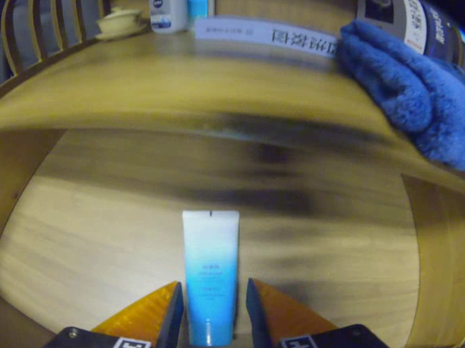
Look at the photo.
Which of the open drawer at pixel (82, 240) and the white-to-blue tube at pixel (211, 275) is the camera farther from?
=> the open drawer
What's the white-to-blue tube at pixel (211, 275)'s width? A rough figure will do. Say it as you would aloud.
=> three centimetres
